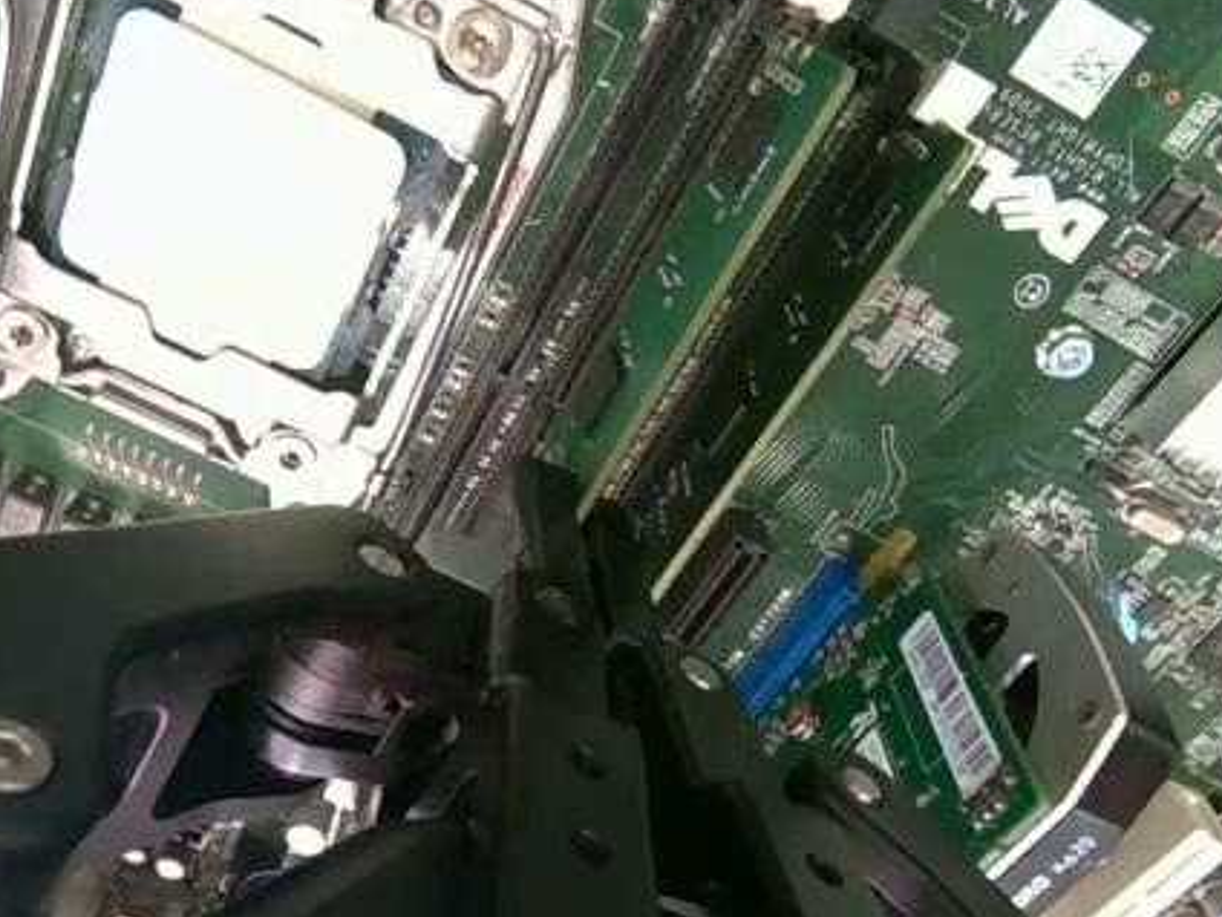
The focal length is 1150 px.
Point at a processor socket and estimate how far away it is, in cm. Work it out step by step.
Location: (295, 116)
Edge pixels: (26, 115), (504, 234)
Apparent span = sqrt((504 - 26)**2 + (234 - 115)**2) = 493 px
Real span ~ 7.1 cm
Depth = focal length * real span / apparent span = 1150 * 7.1 / 493 = 16.6 cm
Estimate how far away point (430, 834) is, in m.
0.090
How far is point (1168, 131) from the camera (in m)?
0.154
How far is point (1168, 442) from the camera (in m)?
0.165
